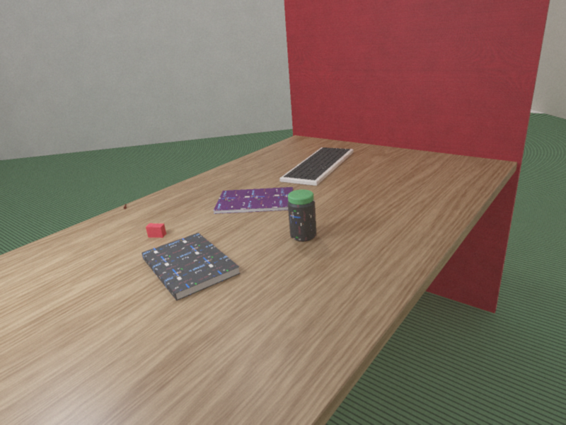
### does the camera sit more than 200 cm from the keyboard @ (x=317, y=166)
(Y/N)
N

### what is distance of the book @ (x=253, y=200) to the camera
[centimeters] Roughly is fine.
119

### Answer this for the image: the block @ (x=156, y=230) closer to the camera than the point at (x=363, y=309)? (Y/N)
N

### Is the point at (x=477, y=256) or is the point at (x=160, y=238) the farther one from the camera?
point at (x=477, y=256)

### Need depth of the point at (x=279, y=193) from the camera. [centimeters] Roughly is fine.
123

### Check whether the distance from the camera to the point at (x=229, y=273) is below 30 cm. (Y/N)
N

